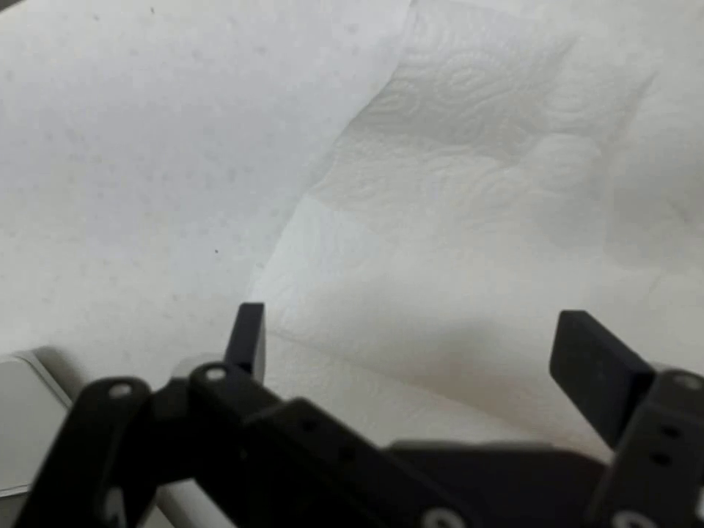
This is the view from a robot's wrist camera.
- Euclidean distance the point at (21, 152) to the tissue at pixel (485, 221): 0.21 m
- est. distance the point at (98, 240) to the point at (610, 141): 0.23 m
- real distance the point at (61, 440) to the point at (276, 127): 0.16 m
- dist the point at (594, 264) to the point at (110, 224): 0.22 m
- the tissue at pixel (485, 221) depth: 0.24 m
